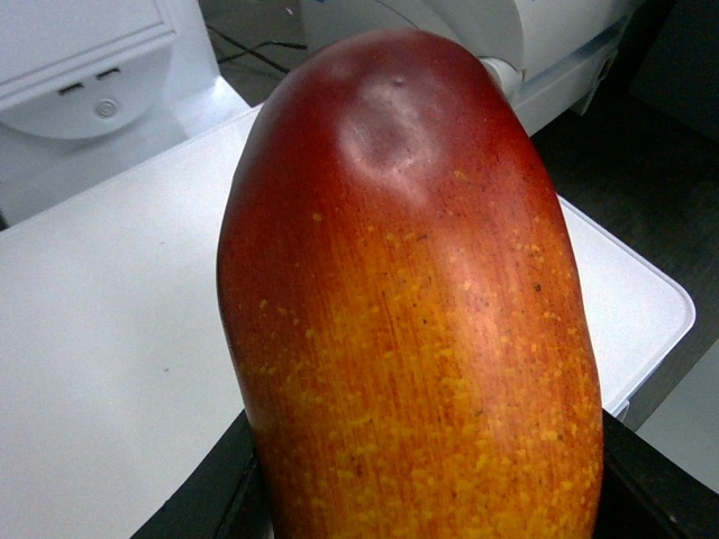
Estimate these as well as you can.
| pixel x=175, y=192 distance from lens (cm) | 28.4 |
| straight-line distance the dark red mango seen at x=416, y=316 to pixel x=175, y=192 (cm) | 26.6 |
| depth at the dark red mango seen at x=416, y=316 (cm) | 6.0 |
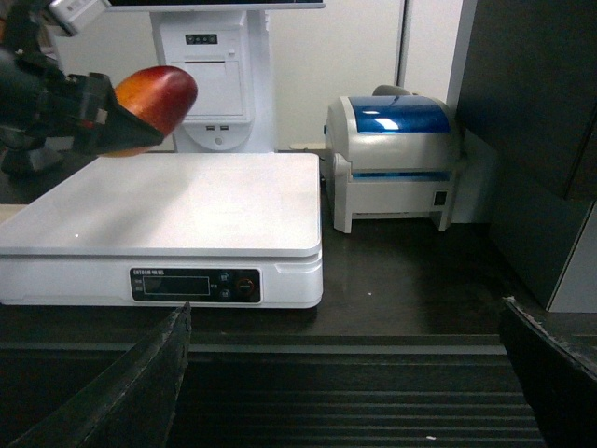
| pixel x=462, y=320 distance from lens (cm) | 41.3 |
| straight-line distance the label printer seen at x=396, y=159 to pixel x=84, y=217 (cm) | 39.0 |
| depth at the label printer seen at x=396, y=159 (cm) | 50.6 |
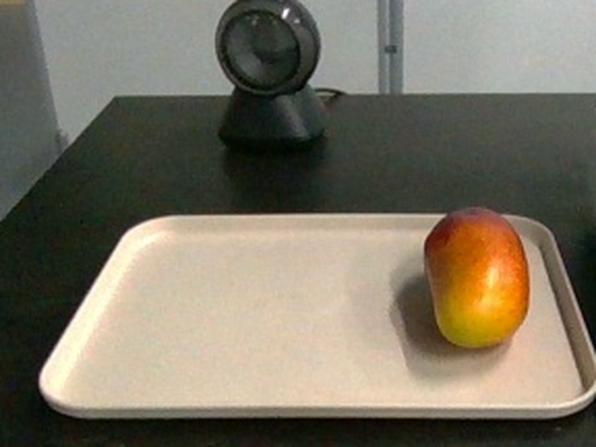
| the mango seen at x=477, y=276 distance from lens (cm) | 45.7 |
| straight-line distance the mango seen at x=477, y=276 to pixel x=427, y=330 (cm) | 5.7 |
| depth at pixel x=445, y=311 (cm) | 45.7 |
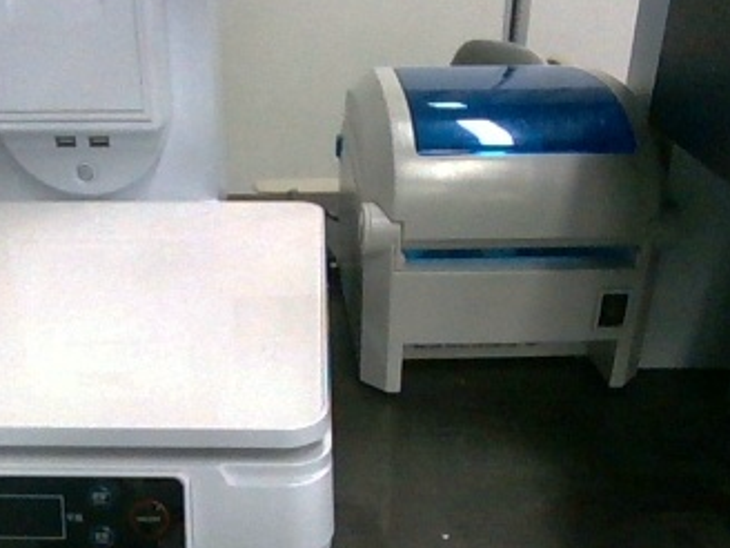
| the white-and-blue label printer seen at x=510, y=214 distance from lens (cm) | 52.6 |
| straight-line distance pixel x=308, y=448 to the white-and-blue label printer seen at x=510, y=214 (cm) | 20.9 |
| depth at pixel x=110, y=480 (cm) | 36.2 |
